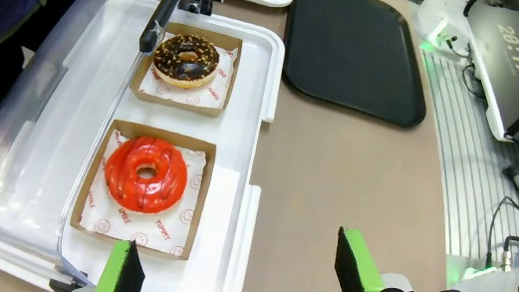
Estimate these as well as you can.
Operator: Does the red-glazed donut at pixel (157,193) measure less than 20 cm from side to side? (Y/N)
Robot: Y
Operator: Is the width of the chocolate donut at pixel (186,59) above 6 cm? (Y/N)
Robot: Y
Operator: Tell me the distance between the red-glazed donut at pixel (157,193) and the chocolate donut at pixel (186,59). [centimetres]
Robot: roughly 21.2 cm
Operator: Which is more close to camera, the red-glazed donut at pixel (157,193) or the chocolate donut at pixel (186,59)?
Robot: the red-glazed donut
